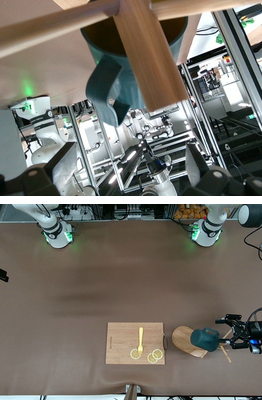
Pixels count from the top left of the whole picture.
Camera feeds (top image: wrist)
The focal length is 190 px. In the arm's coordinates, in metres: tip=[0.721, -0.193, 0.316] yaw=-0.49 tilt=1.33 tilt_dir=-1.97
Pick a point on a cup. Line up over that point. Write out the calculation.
Cup: pixel (128, 77)
Going straight down, the gripper lands at: (119, 119)
Offset right in the picture ~ 0.021 m
Offset up in the picture ~ 0.033 m
Picture right, in the arm's axes = (cos(yaw), sin(yaw)) = (cos(-0.49), sin(-0.49)) = (0.882, -0.471)
Picture up, in the arm's axes = (-sin(yaw), cos(yaw)) = (0.471, 0.882)
Move = offset right * picture right + offset up * picture up = 0.021 * (0.882, -0.471) + 0.033 * (0.471, 0.882) = (0.034, 0.019) m
New position = tip + move = (0.721, -0.193) + (0.034, 0.019) = (0.755, -0.174) m
Distance to move = sqrt(0.034**2 + 0.019**2) = 0.039 m
Lined up before moving (within 0.02 m)? 0.039 >= 0.02, so no
